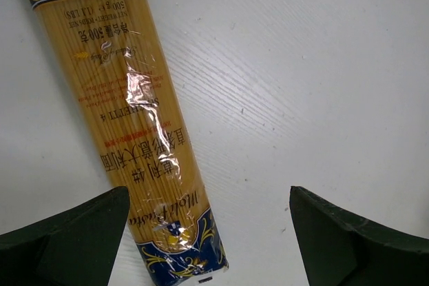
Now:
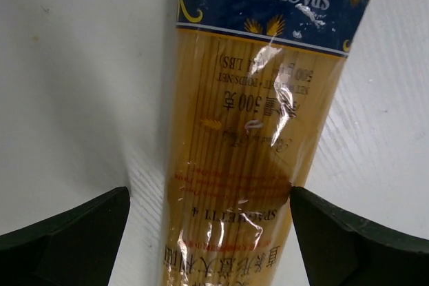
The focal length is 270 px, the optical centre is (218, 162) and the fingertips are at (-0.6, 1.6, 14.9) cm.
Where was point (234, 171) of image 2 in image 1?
[112, 79]
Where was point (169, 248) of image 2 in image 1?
[102, 155]
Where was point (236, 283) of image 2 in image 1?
[160, 160]
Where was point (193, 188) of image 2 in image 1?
[93, 102]
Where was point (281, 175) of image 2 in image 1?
[145, 71]
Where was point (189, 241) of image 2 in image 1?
[111, 141]
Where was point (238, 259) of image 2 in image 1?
[150, 140]
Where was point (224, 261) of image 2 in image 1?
[142, 145]
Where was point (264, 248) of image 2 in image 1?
[166, 128]
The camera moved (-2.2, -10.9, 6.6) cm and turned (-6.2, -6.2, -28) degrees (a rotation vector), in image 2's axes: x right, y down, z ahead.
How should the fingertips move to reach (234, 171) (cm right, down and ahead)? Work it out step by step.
Same point in image 1: (112, 79)
Lens distortion: small
Corrected for the turn = (112, 79) rotated by (6.2, 6.2, 28) degrees = (198, 15)
Parallax in y = 15 − 171 = -156 px
Pixels from centre = 15 − 162 = -147 px
Depth = (focal length × move down − pixels from centre × move ahead) ÷ parallax = (270 × (-10.9) − (-147) × 6.6) ÷ (-156) = (-2943 − (-970.2)) ÷ (-156) = -1972.8 ÷ (-156) = 12.6 cm
Right of the camera = (x − centre x) × depth ÷ focal length = (234 − 218) × 12.6 ÷ 270 = 0.7 cm
Down from the camera = (y − centre y) × depth ÷ focal length = (171 − 162) × 12.6 ÷ 270 = 0.4 cm
From the fingertips = (right, down, depth) − fingertips = (0.7, 0.4, 12.6) − (-0.6, 1.6, 14.9) = (1.3, -1.2, -2.3) cm
Between the fingers? no
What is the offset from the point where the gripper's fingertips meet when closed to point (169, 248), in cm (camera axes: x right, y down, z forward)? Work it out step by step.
Same point in image 1: (102, 155)
Lens distortion: small
Corrected for the turn = (102, 155) rotated by (6.2, 6.2, 28) degrees = (156, 81)
Parallax in y = 81 − 248 = -167 px
Pixels from centre = 81 − 162 = -81 px
Depth = (focal length × move down − pixels from centre × move ahead) ÷ parallax = (270 × (-10.9) − (-81) × 6.6) ÷ (-167) = (-2943 − (-534.6)) ÷ (-167) = -2408.4 ÷ (-167) = 14.4 cm
Right of the camera = (x − centre x) × depth ÷ focal length = (169 − 218) × 14.4 ÷ 270 = -2.6 cm
Down from the camera = (y − centre y) × depth ÷ focal length = (248 − 162) × 14.4 ÷ 270 = 4.6 cm
From the fingertips = (right, down, depth) − fingertips = (-2.6, 4.6, 14.4) − (-0.6, 1.6, 14.9) = (-2.0, 3.0, -0.5) cm
Between the fingers? maybe
